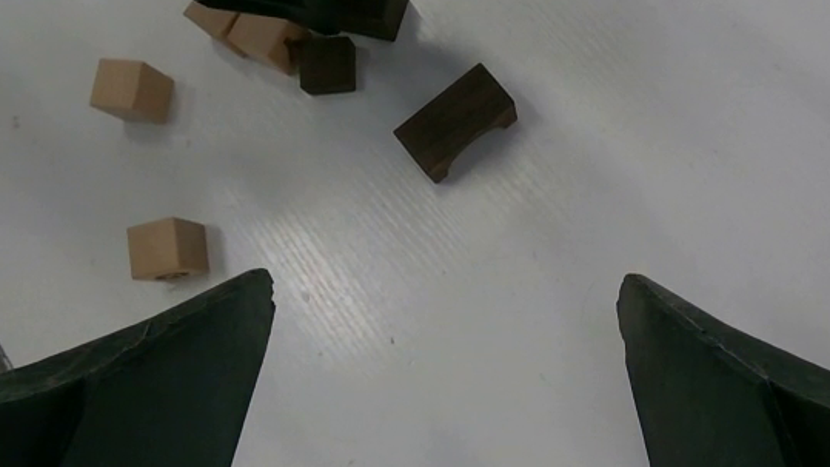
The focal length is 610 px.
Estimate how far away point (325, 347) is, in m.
0.336
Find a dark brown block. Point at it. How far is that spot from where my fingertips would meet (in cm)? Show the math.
Where the fingertips would meet: pixel (443, 286), depth ≈ 14.9 cm
Dark brown block: pixel (475, 105), depth ≈ 31.5 cm
Ahead = object depth - fingertip depth = 31.5 - 14.9 = 16.6 cm
Right of the fingertips ≈ 1.0 cm
Down from the fingertips ≈ -7.3 cm
Straight-line distance = √(ahead² + right² + down²) = √(16.6² + 1.0² + (-7.3)²) = 18.2 cm
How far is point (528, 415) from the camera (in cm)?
31.3
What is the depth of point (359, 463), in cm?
32.3
